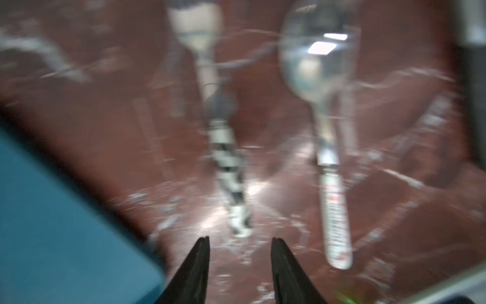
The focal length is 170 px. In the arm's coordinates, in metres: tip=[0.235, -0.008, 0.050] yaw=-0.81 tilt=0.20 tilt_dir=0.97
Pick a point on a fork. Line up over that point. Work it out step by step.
Fork: at (195, 16)
Spot straight below the gripper: (242, 212)
Error right in the picture ≈ -0.028 m
Error up in the picture ≈ 0.117 m
Picture right, in the arm's axes = (cos(yaw), sin(yaw)) = (cos(-0.81), sin(-0.81)) = (0.689, -0.724)
Picture up, in the arm's axes = (-sin(yaw), cos(yaw)) = (0.724, 0.689)
Move = error right * picture right + error up * picture up = -0.028 * (0.689, -0.724) + 0.117 * (0.724, 0.689) = (0.065, 0.101) m
New position = tip + move = (0.235, -0.008) + (0.065, 0.101) = (0.300, 0.093) m
Distance to move = sqrt(0.065^2 + 0.101^2) = 0.120 m
Lined up to begin with (within 0.02 m)? 0.120 >= 0.02, so no
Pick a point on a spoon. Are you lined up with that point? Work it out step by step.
Spoon: at (304, 62)
Spot straight below the gripper: (242, 212)
Error right in the picture ≈ 0.033 m
Error up in the picture ≈ 0.093 m
Picture right, in the arm's axes = (cos(yaw), sin(yaw)) = (cos(-0.81), sin(-0.81)) = (0.689, -0.724)
Picture up, in the arm's axes = (-sin(yaw), cos(yaw)) = (0.724, 0.689)
Move = error right * picture right + error up * picture up = 0.033 * (0.689, -0.724) + 0.093 * (0.724, 0.689) = (0.090, 0.040) m
New position = tip + move = (0.235, -0.008) + (0.090, 0.040) = (0.325, 0.032) m
Distance to move = sqrt(0.090^2 + 0.040^2) = 0.098 m
Lined up (within 0.02 m)? 0.098 >= 0.02, so no
